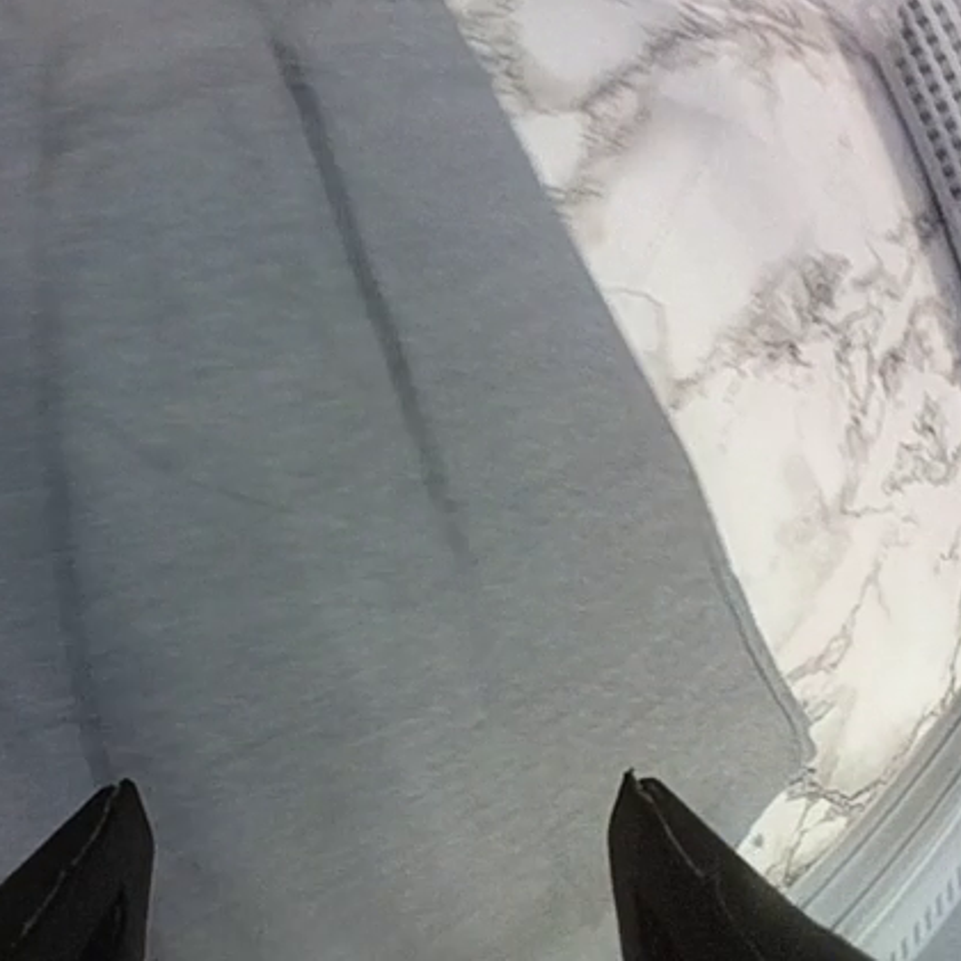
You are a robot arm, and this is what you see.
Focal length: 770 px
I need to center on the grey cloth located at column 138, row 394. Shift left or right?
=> Looks like left.
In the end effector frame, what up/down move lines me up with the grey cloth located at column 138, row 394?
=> A correction of 1.5 cm up.
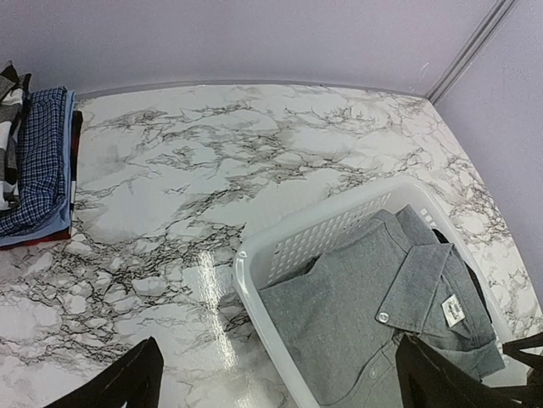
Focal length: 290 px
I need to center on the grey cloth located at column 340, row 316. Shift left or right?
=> Looks like right.
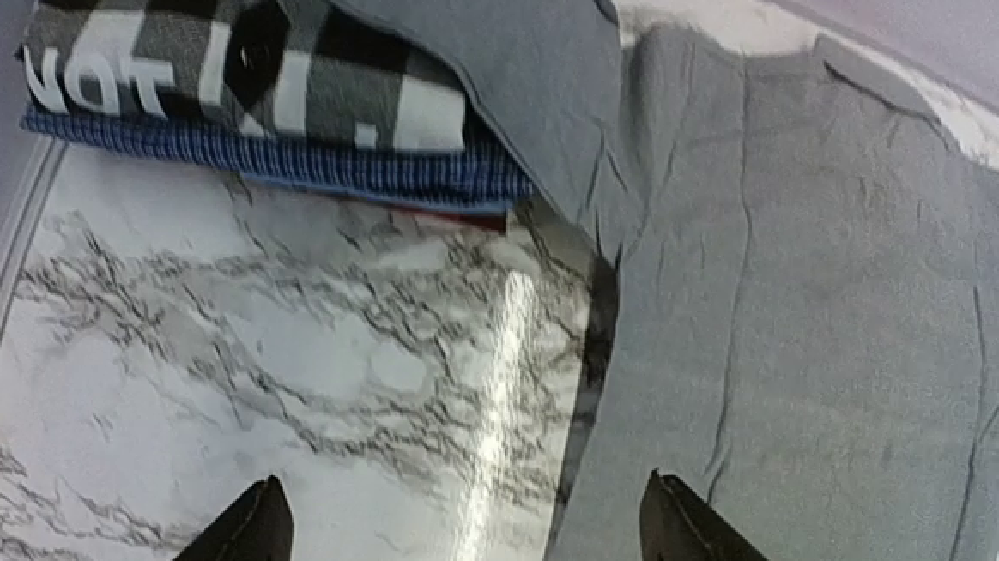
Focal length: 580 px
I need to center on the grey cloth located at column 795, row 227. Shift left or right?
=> Looks like right.
